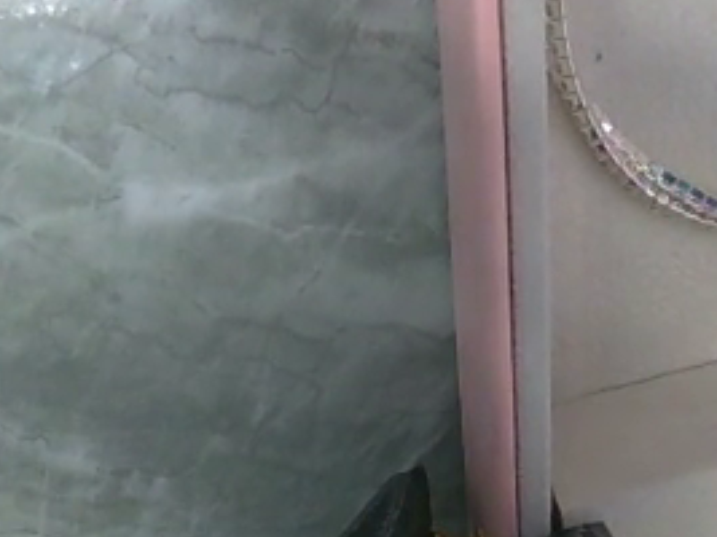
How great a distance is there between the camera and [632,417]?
143mm

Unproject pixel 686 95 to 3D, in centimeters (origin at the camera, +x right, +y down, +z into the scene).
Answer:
(4.3, -2.3, 13.6)

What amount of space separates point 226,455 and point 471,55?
2.72 inches

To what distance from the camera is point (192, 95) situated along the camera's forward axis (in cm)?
13.0

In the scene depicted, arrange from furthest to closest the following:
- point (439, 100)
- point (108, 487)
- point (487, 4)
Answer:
point (108, 487) → point (439, 100) → point (487, 4)

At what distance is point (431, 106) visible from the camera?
132 millimetres

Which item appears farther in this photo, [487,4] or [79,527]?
[79,527]

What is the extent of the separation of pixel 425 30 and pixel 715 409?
2.53 inches

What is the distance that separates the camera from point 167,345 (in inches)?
5.63

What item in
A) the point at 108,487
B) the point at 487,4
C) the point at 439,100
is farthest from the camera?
the point at 108,487

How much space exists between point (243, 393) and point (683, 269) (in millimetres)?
64

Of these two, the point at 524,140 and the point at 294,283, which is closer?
the point at 524,140

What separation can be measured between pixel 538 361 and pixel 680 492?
30mm

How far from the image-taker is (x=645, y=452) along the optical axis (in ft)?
0.445

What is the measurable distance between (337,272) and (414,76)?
0.090 feet

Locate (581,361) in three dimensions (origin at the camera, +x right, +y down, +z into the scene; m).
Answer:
(0.032, 0.013, 0.147)

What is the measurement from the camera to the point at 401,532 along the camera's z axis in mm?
118

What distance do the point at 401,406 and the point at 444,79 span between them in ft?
0.159

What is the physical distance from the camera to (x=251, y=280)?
5.51 inches

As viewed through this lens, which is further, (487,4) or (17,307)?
(17,307)

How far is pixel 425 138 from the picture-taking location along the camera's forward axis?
13.3cm

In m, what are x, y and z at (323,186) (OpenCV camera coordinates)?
(-0.004, -0.010, 0.135)

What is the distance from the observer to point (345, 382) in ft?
0.483
